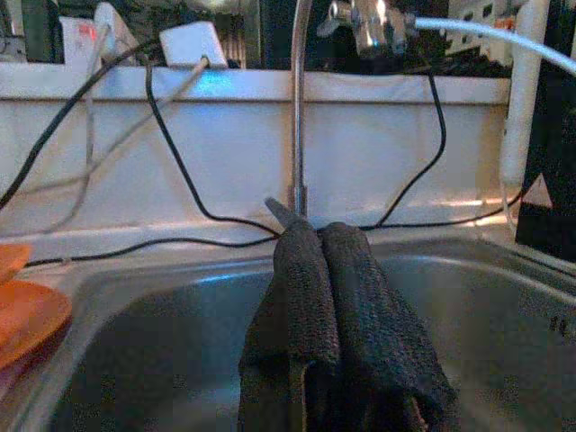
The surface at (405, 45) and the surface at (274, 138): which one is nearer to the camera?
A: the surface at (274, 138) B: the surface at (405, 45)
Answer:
B: the surface at (405, 45)
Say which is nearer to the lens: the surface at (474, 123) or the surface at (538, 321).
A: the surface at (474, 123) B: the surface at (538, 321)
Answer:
B: the surface at (538, 321)
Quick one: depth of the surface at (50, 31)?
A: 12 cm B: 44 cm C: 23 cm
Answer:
B: 44 cm
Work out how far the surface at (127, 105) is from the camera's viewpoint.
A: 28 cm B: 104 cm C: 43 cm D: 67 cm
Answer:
C: 43 cm
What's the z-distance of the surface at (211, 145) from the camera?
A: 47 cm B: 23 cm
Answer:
A: 47 cm
